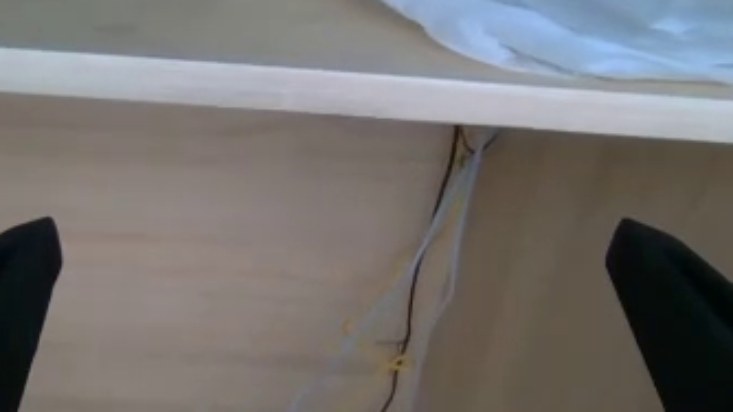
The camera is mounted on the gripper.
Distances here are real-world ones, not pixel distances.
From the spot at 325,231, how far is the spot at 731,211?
Somewhere around 20.2 in.
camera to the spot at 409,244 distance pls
Somewhere near 34.8 in.
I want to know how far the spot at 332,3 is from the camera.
Roughly 13.2 in.
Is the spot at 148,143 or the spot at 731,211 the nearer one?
That's the spot at 731,211.
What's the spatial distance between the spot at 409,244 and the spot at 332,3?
About 22.4 in, straight-line.
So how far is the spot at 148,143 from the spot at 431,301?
Estimated: 15.9 in.
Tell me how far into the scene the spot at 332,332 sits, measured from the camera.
It's about 37.6 in away.
